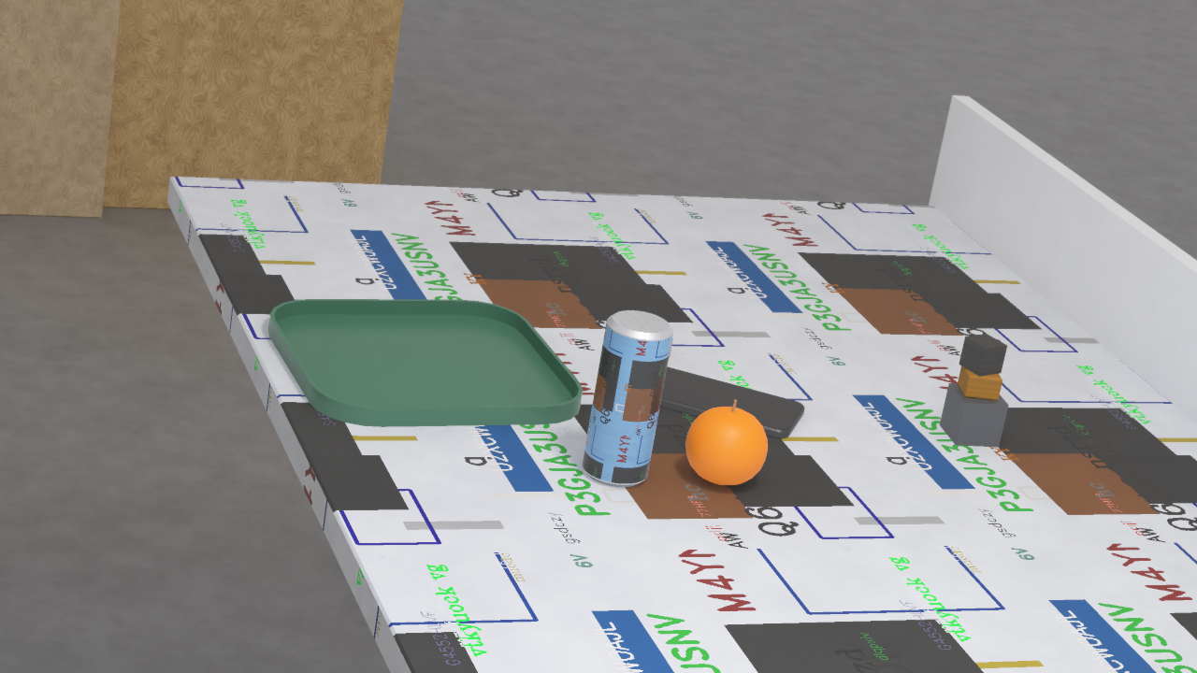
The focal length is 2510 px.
Camera distance of point (180,508)? Give it in m. A rough figure will do.
3.4
How far into the scene is the block @ (973,419), counting from the camera? Give it in m. A rough figure will do.
2.2
Checking: how far is the phone @ (718,393) from my camera right now? Give it in m. A rough figure will do.
2.2
As seen in the photo, which lies farther from the camera: point (389,12) or the can @ (627,398)?
point (389,12)
Find the real distance, not the image one, between the can @ (627,398) and the tray @ (423,363). Give it in m. A rough figure will do.
0.3
Checking: how far is the tray @ (423,363) from my camera right now? Give it in m. A rough figure will do.
2.2
Estimate the distance from the camera to point (891,170). Give it in m. A rough figure will do.
5.4
